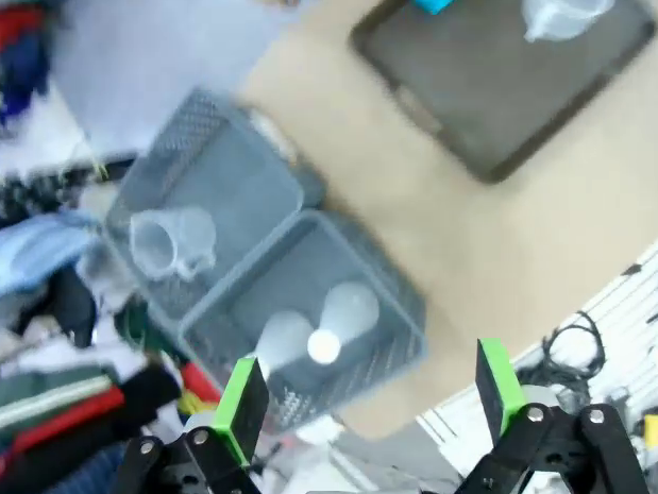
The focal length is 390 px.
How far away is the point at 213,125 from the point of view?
559 mm

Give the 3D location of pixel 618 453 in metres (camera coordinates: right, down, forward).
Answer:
(0.071, 0.050, 0.065)

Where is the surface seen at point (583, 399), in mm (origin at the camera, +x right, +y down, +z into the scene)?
(489, 294, 589)

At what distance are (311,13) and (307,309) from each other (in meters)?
0.46

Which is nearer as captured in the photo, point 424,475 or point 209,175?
point 209,175

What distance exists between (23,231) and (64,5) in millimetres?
1711

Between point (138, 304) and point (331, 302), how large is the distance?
5.101 ft

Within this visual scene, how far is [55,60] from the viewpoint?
192.4 centimetres

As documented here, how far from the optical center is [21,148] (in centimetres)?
214.0

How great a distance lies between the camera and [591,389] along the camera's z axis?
60.9cm

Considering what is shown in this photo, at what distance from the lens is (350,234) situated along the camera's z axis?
47.3 cm

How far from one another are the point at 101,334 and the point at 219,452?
2.31 meters

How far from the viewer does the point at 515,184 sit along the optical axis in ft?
1.55

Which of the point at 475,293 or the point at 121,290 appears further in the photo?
the point at 121,290

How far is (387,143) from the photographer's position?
20.38 inches

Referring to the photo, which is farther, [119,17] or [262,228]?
[119,17]

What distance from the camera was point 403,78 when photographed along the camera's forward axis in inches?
19.15

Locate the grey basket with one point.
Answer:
(407, 341)
